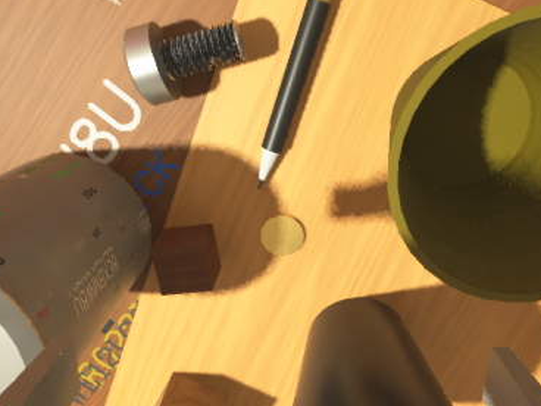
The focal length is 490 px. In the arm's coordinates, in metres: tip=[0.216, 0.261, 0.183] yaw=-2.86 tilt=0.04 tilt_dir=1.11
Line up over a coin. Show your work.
Coin: pixel (281, 234)
Going straight down, the gripper lands at: (294, 212)
Error right in the picture ≈ -0.006 m
Error up in the picture ≈ -0.011 m
Picture right, in the arm's axes = (cos(yaw), sin(yaw)) = (cos(-2.86), sin(-2.86)) = (-0.961, -0.278)
Picture up, in the arm's axes = (-sin(yaw), cos(yaw)) = (0.278, -0.961)
Move = error right × picture right + error up × picture up = -0.006 × (-0.961, -0.278) + (-0.011) × (0.278, -0.961) = (0.003, 0.012) m
Target = tip + move = (0.216, 0.261) + (0.003, 0.012) = (0.219, 0.273) m
Distance to move = √(0.003² + 0.012²) = 0.012 m
Lined up before the move (within 0.02 m)? 0.012 < 0.02, so yes
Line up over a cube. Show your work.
Cube: pixel (185, 259)
Going straight down, the gripper lands at: (294, 212)
Error right in the picture ≈ -0.047 m
Error up in the picture ≈ -0.016 m
Picture right, in the arm's axes = (cos(yaw), sin(yaw)) = (cos(-2.86), sin(-2.86)) = (-0.961, -0.278)
Picture up, in the arm's axes = (-sin(yaw), cos(yaw)) = (0.278, -0.961)
Move = error right × picture right + error up × picture up = -0.047 × (-0.961, -0.278) + (-0.016) × (0.278, -0.961) = (0.041, 0.028) m
Target = tip + move = (0.216, 0.261) + (0.041, 0.028) = (0.257, 0.289) m
Distance to move = √(0.041² + 0.028²) = 0.050 m
Lined up before the move (within 0.02 m)? 0.050 ≥ 0.02, so no
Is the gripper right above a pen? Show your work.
Pen: pixel (297, 69)
Going straight down, the gripper lands at: (294, 212)
Error right in the picture ≈ -0.001 m
Error up in the picture ≈ 0.066 m
Picture right, in the arm's axes = (cos(yaw), sin(yaw)) = (cos(-2.86), sin(-2.86)) = (-0.961, -0.278)
Picture up, in the arm's axes = (-sin(yaw), cos(yaw)) = (0.278, -0.961)
Move = error right × picture right + error up × picture up = -0.001 × (-0.961, -0.278) + 0.066 × (0.278, -0.961) = (0.019, -0.063) m
Target = tip + move = (0.216, 0.261) + (0.019, -0.063) = (0.235, 0.198) m
Distance to move = √(0.019² + (-0.063)²) = 0.066 m
Lined up (within 0.02 m)? 0.066 ≥ 0.02, so no
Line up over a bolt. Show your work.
Bolt: pixel (177, 56)
Going straight down, the gripper lands at: (294, 212)
Error right in the picture ≈ -0.046 m
Error up in the picture ≈ 0.070 m
Picture right, in the arm's axes = (cos(yaw), sin(yaw)) = (cos(-2.86), sin(-2.86)) = (-0.961, -0.278)
Picture up, in the arm's axes = (-sin(yaw), cos(yaw)) = (0.278, -0.961)
Move = error right × picture right + error up × picture up = -0.046 × (-0.961, -0.278) + 0.070 × (0.278, -0.961) = (0.064, -0.054) m
Target = tip + move = (0.216, 0.261) + (0.064, -0.054) = (0.280, 0.207) m
Distance to move = √(0.064² + (-0.054)²) = 0.084 m
Lined up before the move (within 0.02 m)? 0.084 ≥ 0.02, so no
